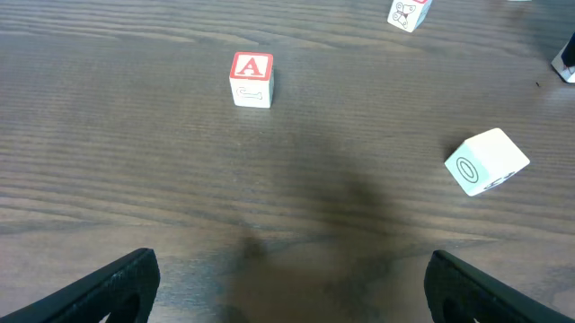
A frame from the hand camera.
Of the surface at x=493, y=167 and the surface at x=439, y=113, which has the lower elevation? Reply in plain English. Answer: The surface at x=439, y=113 is lower.
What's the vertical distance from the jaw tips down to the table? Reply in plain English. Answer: The tips are 3.4 in up.
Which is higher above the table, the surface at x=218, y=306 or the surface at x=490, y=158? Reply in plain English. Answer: The surface at x=490, y=158 is higher.
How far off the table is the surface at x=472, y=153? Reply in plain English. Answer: Its height is 1.1 in.
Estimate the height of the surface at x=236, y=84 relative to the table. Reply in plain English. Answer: Its height is 1.0 in.
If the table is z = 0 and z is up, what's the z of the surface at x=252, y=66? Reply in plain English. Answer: It's 1.3 in up.
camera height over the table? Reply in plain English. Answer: It's 7.3 in up.
